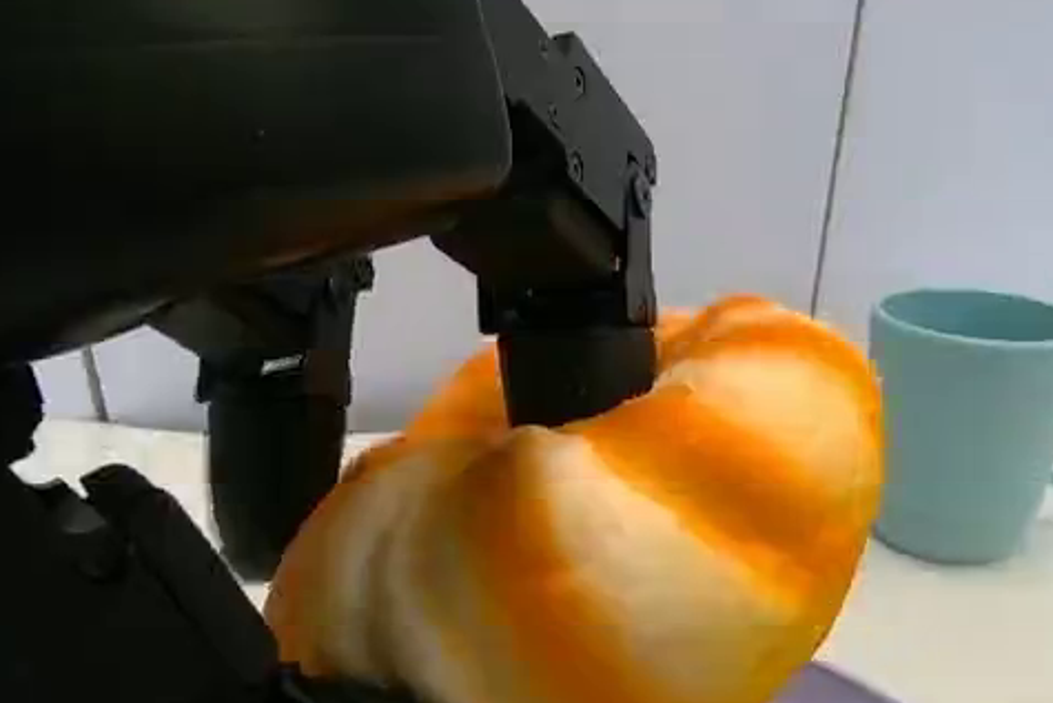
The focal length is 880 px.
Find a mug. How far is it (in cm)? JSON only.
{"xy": [978, 424], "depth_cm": 33.4}
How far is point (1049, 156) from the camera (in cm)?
46.0
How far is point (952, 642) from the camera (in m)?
0.316
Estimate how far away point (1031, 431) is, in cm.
33.3
